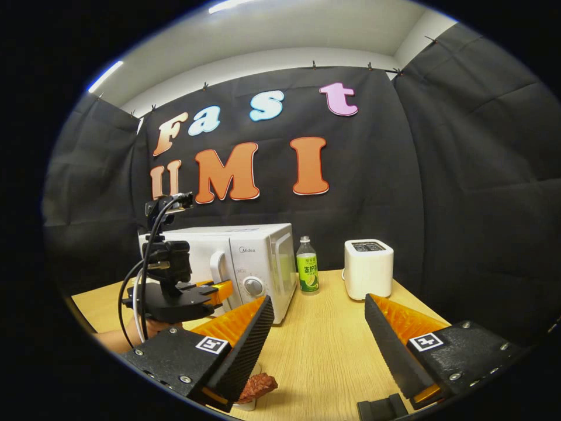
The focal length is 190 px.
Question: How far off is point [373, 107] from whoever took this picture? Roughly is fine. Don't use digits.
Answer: Seventy centimetres

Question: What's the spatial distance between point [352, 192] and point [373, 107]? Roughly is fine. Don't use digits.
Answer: Fifty-two centimetres

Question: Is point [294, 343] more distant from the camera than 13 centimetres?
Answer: Yes

